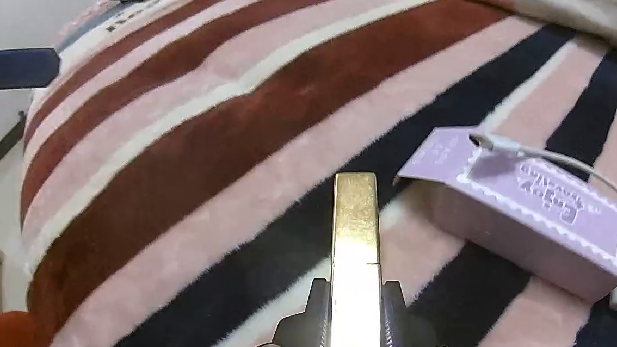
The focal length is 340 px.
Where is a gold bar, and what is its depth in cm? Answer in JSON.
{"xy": [355, 319], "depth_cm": 10.9}
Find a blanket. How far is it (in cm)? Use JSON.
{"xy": [197, 123], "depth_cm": 19.5}
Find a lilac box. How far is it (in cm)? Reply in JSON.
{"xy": [527, 211], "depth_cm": 11.4}
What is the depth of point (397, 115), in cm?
18.5
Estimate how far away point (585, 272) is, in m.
0.104
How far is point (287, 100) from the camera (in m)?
0.199
